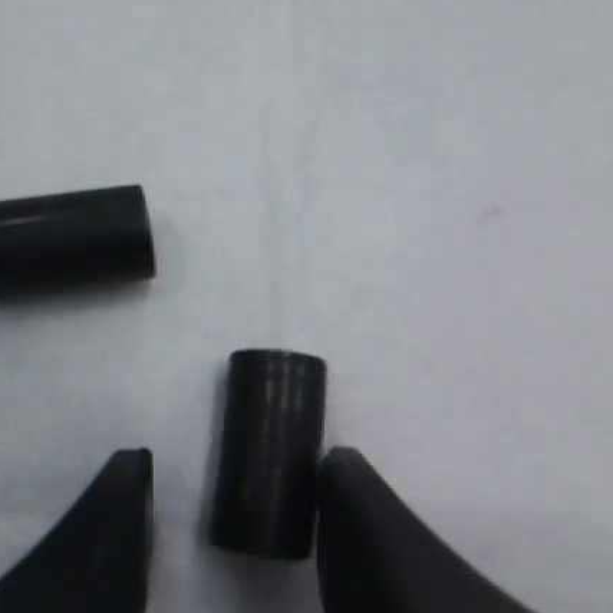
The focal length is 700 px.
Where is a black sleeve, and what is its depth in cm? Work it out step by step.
Position in the image: (266, 451)
Edges: (255, 556), (275, 349)
Size in the image = √((275 - 255)² + (556 - 349)²) = 208 px
Physical size ≈ 3.5 cm
Depth = focal length · physical size / size in the image = 700 · 3.5 / 208 = 11.8 cm
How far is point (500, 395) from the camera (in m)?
0.14
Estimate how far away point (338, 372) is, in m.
0.14
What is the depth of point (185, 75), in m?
0.15
